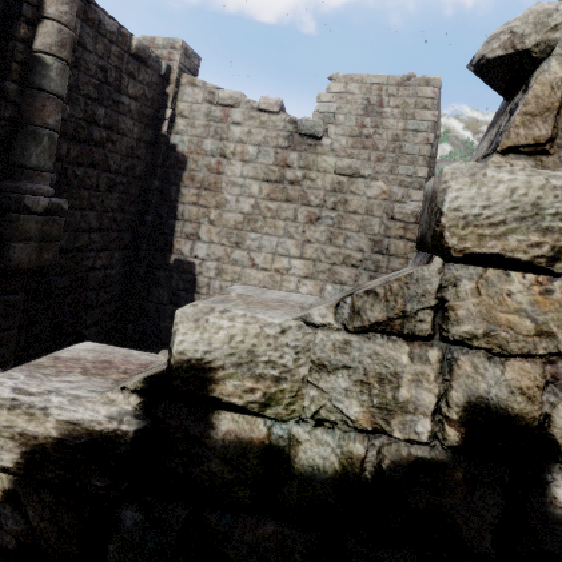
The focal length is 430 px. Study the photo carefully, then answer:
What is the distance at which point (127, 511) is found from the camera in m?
2.35

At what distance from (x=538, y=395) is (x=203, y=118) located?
455 inches

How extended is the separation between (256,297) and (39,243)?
6517 mm

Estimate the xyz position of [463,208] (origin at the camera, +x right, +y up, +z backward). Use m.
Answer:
(0.85, 0.33, -1.88)

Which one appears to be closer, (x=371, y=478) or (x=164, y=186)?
(x=371, y=478)

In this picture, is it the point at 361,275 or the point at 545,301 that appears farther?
the point at 361,275

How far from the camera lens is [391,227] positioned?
1087 centimetres

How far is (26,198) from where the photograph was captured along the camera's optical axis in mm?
7150

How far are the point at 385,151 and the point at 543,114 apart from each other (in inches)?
563

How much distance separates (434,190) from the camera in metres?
2.13

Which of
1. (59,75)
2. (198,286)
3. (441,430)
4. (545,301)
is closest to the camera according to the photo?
(545,301)

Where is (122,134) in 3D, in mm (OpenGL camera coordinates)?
(-3850, 3616, -10406)

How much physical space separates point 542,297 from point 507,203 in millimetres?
456

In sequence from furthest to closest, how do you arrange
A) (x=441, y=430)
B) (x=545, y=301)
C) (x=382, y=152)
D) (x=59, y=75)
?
(x=382, y=152) → (x=59, y=75) → (x=441, y=430) → (x=545, y=301)

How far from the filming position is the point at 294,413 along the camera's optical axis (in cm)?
212

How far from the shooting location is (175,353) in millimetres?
2209

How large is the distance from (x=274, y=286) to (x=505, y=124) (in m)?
9.76

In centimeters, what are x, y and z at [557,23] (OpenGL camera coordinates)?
(130, 121, -178)

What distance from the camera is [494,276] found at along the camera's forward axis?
192cm

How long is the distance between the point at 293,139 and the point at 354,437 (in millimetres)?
10199

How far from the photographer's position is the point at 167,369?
2245 millimetres

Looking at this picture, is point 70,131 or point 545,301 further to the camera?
point 70,131

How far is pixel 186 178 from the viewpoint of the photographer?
39.1ft
